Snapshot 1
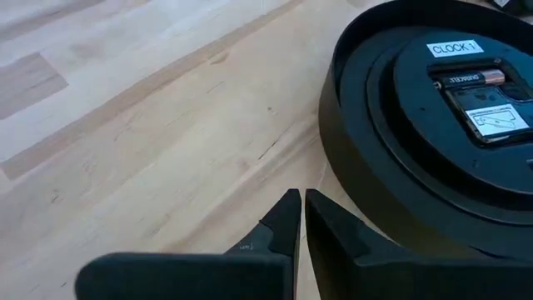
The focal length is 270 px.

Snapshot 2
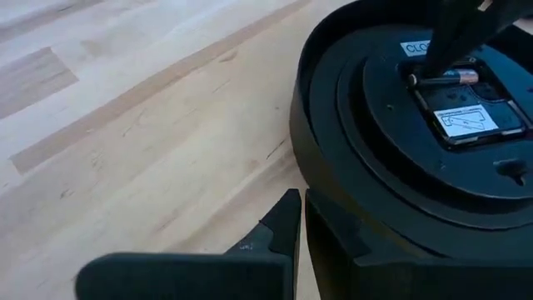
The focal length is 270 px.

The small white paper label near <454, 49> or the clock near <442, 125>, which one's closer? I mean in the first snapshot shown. clock
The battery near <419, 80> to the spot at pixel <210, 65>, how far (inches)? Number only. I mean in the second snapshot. 5.9
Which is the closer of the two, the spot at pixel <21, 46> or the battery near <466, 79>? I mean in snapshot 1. battery near <466, 79>
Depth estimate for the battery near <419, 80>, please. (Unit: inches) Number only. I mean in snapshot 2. 6.9
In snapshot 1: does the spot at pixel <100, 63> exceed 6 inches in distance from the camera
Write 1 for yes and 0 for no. 1
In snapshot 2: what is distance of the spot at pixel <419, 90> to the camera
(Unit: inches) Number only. 6.9
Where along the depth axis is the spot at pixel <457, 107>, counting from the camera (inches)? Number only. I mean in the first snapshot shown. 6.2
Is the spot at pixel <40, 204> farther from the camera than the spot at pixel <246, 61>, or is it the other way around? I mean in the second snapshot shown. spot at pixel <246, 61>
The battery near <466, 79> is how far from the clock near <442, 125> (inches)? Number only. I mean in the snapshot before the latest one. 1.7
